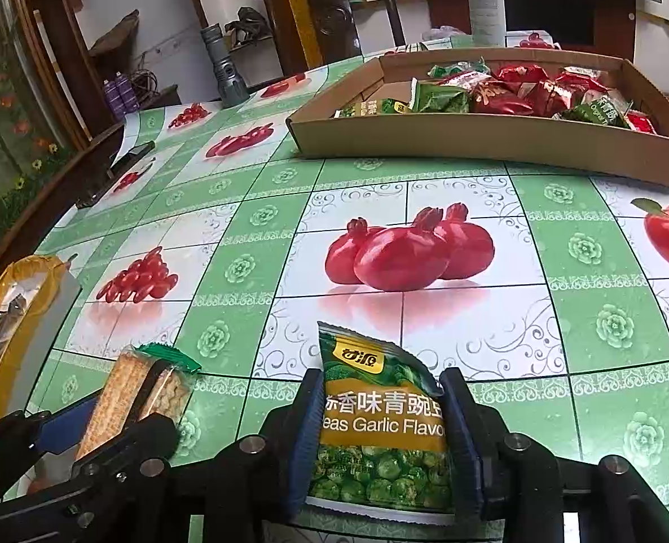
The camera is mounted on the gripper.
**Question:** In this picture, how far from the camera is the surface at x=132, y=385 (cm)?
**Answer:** 14.2

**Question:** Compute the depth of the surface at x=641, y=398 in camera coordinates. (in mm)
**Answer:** 87

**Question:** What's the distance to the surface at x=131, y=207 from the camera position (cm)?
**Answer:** 34.9

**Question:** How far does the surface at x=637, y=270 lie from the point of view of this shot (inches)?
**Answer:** 4.9

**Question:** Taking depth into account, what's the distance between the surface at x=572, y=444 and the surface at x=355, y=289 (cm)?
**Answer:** 11.9

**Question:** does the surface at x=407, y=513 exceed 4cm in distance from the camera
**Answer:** Yes

